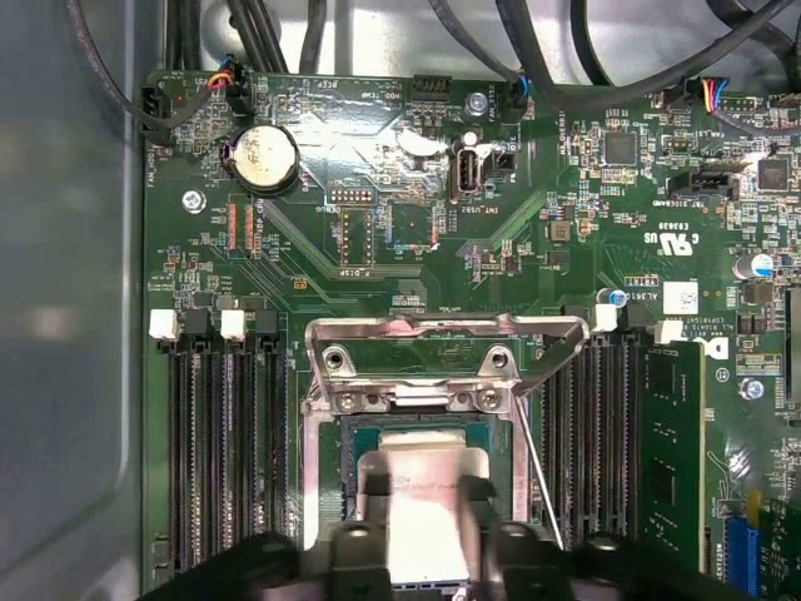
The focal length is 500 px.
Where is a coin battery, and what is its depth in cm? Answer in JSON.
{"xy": [264, 158], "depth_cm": 16.0}
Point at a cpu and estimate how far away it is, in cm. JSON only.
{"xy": [419, 486], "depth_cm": 15.9}
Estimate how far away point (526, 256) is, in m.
0.173
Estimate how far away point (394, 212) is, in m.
0.169
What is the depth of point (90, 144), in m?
0.137
